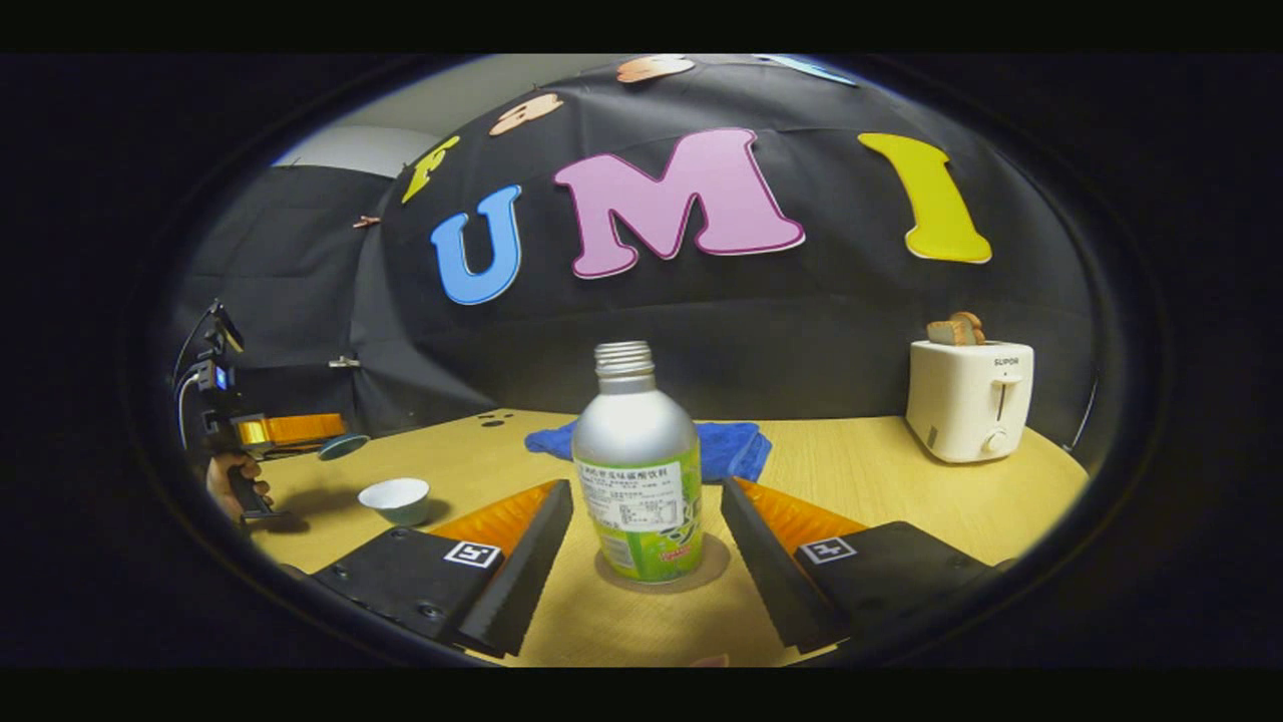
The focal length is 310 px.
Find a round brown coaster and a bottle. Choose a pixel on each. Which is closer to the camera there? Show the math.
Round brown coaster: pixel (705, 568), depth ~ 18.6 cm
Bottle: pixel (636, 471), depth ~ 14.4 cm
Comparison: 14.4 < 18.6
Answer: bottle
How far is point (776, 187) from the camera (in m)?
0.32
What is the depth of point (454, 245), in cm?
51.1
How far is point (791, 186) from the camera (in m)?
0.31
